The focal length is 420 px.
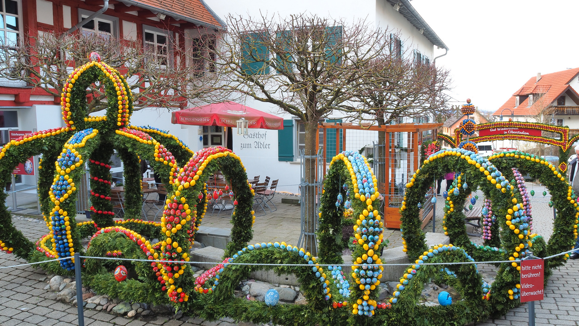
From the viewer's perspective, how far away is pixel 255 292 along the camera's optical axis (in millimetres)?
5535

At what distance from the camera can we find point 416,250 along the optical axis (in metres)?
5.62

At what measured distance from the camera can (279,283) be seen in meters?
5.86

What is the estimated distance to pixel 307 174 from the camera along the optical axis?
682 cm

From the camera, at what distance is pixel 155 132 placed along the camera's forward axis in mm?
6273

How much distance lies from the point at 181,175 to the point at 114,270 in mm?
2433

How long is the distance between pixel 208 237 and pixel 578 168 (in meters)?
6.37

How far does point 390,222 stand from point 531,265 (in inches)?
199

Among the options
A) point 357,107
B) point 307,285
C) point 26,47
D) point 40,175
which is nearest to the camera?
point 307,285

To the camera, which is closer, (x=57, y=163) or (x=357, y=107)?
(x=57, y=163)

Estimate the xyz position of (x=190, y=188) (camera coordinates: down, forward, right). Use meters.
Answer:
(0.27, 4.45, -1.05)

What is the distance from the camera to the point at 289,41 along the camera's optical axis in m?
7.21

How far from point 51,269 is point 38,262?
2.92 feet

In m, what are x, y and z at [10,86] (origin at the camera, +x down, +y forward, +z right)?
(-1.93, 10.58, -7.05)

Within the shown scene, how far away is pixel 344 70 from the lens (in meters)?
6.56

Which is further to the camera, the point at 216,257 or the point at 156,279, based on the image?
the point at 216,257

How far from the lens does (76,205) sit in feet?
31.1

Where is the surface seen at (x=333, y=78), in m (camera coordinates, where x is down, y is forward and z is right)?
(-1.32, 6.51, 0.69)

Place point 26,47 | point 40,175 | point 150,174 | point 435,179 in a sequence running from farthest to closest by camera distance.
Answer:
point 150,174 → point 26,47 → point 40,175 → point 435,179

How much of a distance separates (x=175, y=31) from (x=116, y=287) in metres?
11.2

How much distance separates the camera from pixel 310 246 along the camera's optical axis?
22.2ft

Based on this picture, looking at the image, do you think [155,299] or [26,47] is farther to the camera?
[26,47]

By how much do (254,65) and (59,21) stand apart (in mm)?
5400
